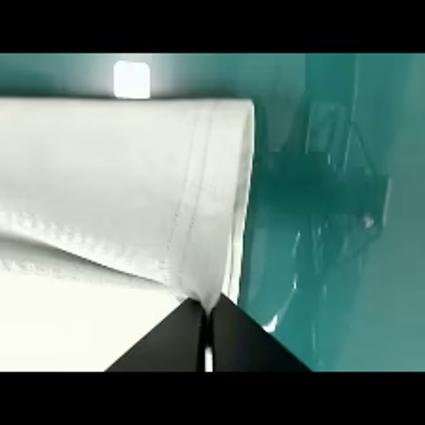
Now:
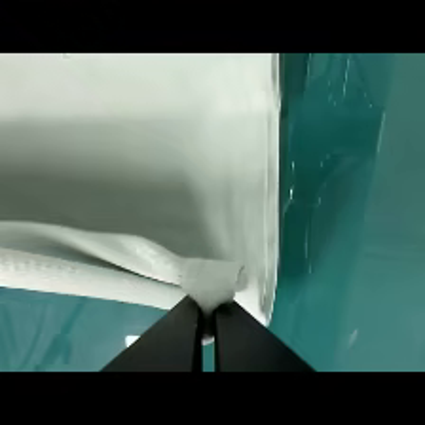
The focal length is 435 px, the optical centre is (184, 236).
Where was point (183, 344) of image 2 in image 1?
on the gripper
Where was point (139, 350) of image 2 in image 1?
on the gripper
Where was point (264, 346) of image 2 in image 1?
on the gripper
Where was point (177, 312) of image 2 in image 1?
on the gripper
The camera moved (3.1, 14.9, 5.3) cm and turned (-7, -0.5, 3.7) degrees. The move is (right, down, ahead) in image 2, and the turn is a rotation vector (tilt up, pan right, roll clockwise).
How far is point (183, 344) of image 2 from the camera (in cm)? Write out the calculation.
In image 1: it moves with the camera, so can't triangulate
Estimated depth ≈ 11.7 cm
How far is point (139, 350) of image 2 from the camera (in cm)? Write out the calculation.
In image 1: it moves with the camera, so can't triangulate
Estimated depth ≈ 11.3 cm
